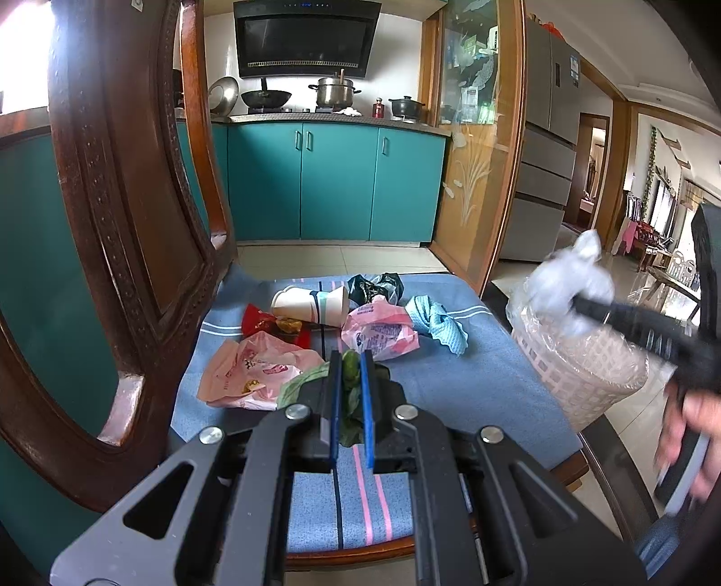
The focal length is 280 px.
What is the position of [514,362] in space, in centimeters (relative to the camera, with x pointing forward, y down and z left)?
(30.6, 9.3, -21.5)

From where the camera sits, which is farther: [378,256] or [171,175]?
[378,256]

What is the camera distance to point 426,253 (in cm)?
173.9

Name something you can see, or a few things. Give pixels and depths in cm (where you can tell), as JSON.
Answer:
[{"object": "lined lattice basket", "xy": [586, 360]}, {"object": "red wrapper", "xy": [256, 318], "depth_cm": 32.6}, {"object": "green leafy scrap", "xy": [349, 378], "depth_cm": 10.3}, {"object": "teal cloth", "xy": [439, 322], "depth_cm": 33.1}, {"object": "dark bag", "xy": [376, 286], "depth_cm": 37.6}, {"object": "pink plastic bag", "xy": [253, 369], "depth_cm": 23.6}]

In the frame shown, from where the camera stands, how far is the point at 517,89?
765mm

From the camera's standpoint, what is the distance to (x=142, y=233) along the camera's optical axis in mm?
173

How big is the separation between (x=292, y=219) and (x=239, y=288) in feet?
4.126

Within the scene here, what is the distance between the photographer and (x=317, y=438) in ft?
0.220

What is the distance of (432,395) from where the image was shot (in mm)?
271

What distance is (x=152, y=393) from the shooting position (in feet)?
0.494

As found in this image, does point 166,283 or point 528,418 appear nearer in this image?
point 166,283

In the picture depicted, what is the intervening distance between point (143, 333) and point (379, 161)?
1545 mm

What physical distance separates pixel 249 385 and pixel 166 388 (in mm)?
76

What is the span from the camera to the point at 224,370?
0.764 ft

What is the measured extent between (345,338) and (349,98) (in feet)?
5.528

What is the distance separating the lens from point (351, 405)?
0.096m

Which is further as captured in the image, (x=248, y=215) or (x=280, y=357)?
(x=248, y=215)

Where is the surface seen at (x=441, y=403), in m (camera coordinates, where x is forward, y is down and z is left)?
(0.262, 0.118, -0.096)
